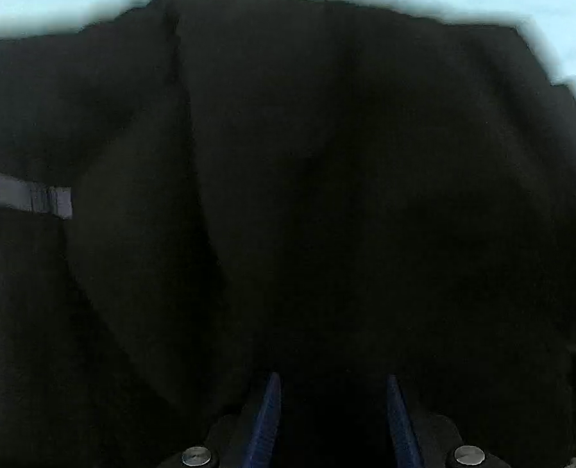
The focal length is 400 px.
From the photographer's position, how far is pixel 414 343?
0.129 meters

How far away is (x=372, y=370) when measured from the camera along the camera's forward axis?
12.3 centimetres

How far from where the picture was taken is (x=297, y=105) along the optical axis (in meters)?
0.158

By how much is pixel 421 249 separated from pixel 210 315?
81mm

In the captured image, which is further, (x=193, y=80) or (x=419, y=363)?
(x=193, y=80)

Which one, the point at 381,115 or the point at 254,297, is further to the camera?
the point at 381,115

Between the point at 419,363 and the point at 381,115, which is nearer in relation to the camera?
the point at 419,363

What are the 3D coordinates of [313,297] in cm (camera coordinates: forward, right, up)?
(13.2, 0.9, -2.1)

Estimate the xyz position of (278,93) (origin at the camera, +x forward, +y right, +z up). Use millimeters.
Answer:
(159, -5, 59)

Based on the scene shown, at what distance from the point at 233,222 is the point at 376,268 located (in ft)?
0.175

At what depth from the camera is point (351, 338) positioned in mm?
127

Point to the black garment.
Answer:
(281, 161)

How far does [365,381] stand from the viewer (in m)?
0.122

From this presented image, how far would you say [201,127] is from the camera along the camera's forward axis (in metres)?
0.148

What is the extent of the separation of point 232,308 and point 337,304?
0.035m

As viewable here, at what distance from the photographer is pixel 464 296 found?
13.9cm

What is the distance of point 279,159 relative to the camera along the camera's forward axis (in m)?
0.148

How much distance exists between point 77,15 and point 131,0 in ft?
0.118
